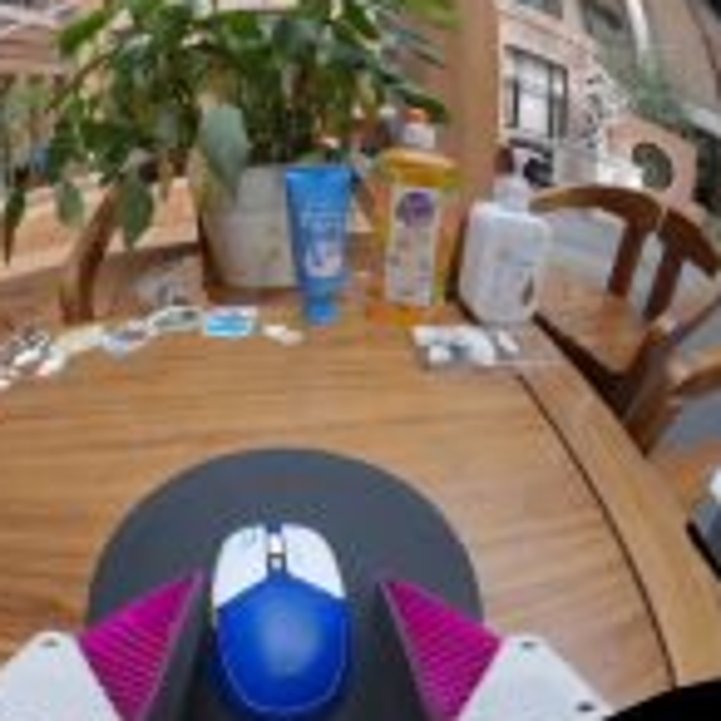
depth gap the spot at pixel (303, 200) vs the spot at pixel (338, 446) = 0.078m
dist the spot at pixel (323, 501) to the spot at pixel (427, 298) = 0.252m
depth of the spot at pixel (461, 718) = 0.067m
far object the spot at pixel (61, 130) vs the spot at pixel (323, 501) = The spot at pixel (61, 130)
distance camera to the spot at pixel (427, 298) = 0.435m
Distance (the spot at pixel (461, 718), the spot at pixel (338, 446)) = 0.234m
viewer distance to the spot at pixel (32, 560) = 0.182m
